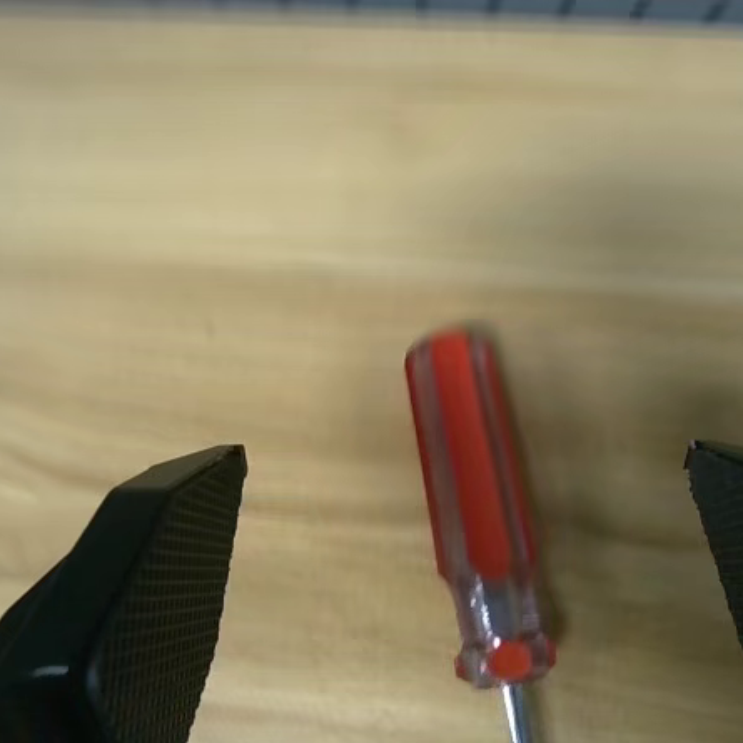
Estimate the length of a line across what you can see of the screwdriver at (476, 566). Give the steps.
True size ≈ 2.2 cm
Edge pixels: (441, 573), (535, 556)
Size in the image = √((535 - 441)² + (573 - 556)²) = 96 px
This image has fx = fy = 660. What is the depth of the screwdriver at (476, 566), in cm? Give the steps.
Distance = focal length · true size / size in the image = 660 · 2.2 / 96 = 15.1 cm
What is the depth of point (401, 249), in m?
0.200
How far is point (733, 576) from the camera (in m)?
0.090
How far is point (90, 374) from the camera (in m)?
0.195
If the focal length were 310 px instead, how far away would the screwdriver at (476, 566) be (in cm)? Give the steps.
Distance = focal length · true size / size in the image = 310 · 2.2 / 96 = 7.1 cm
